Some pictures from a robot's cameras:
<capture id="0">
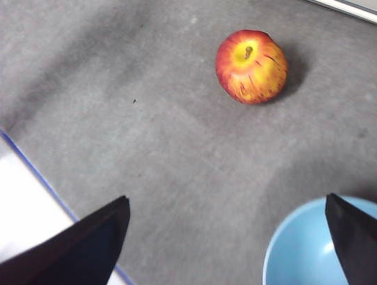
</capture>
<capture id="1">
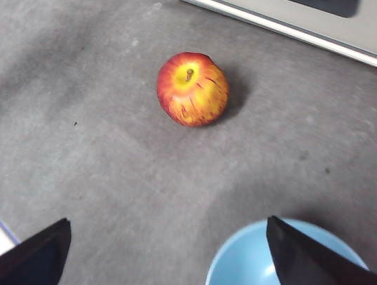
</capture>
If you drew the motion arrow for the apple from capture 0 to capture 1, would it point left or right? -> left
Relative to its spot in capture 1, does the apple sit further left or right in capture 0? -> right
